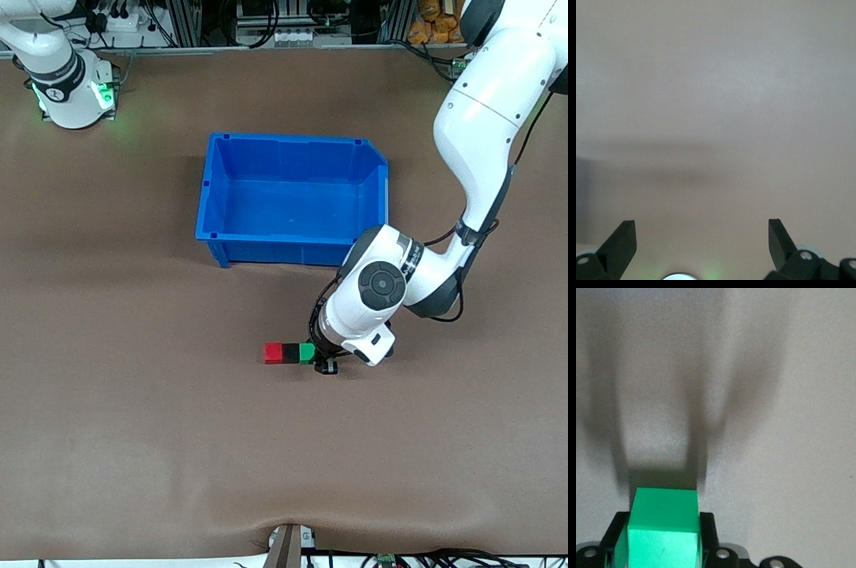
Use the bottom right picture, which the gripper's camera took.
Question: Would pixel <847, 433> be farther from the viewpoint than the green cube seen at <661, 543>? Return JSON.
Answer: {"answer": true}

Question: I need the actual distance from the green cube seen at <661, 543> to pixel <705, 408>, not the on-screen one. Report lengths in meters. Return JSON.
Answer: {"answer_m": 0.069}

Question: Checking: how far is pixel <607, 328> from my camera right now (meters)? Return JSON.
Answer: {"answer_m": 0.137}

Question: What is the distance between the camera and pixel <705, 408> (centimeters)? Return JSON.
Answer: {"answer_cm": 15.9}

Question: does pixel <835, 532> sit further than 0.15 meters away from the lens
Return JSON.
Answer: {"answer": true}

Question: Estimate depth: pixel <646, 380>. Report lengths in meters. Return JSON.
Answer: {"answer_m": 0.149}

